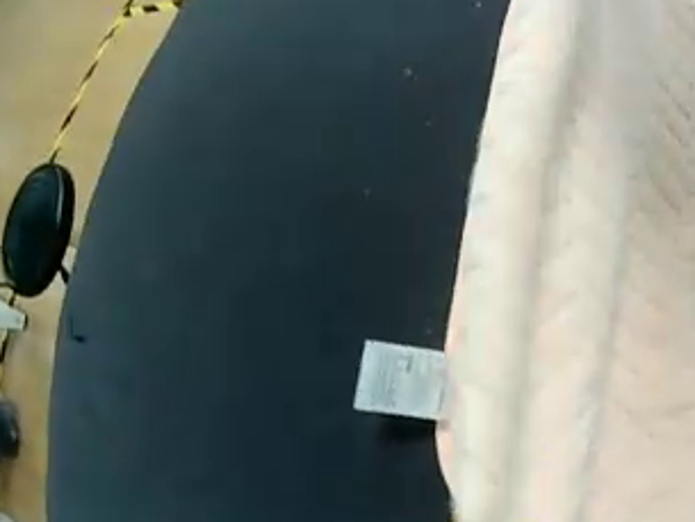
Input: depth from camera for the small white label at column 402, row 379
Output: 21.8 cm.
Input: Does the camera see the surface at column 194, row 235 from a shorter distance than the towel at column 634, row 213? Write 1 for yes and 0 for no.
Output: 0
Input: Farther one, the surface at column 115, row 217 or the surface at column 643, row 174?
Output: The surface at column 115, row 217.
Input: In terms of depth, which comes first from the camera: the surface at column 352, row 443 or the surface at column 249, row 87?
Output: The surface at column 352, row 443.
